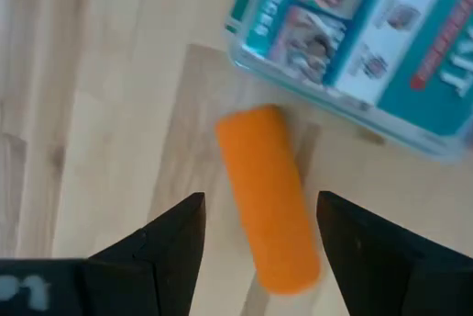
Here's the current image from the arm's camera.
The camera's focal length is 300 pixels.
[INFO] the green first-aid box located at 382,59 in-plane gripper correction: 50 millimetres to the right, then 50 millimetres up.
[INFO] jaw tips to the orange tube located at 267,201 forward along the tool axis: 47 millimetres.
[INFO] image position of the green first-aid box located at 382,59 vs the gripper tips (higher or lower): Higher.
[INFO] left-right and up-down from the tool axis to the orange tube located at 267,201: 6 millimetres to the right, then 25 millimetres down.
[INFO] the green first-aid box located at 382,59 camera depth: 121 millimetres.
